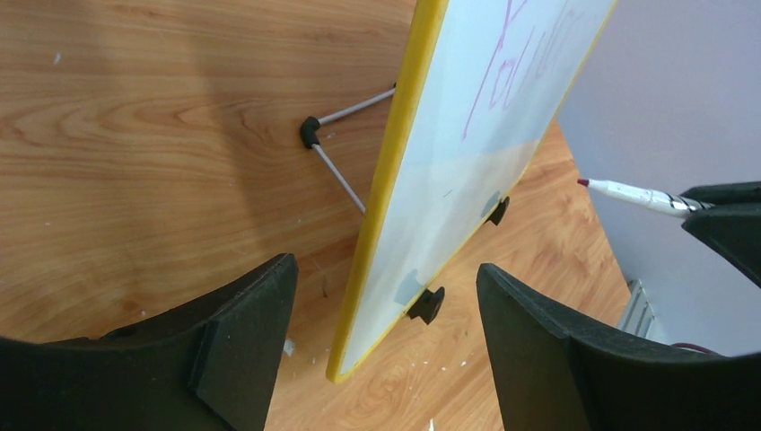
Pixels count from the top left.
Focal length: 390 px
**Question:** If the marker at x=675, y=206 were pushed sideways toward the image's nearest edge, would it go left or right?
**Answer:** right

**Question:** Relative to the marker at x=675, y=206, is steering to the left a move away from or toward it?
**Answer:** away from

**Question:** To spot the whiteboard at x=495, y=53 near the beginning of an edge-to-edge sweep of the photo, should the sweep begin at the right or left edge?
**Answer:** right

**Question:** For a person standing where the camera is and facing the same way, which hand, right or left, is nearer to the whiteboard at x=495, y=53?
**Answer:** right

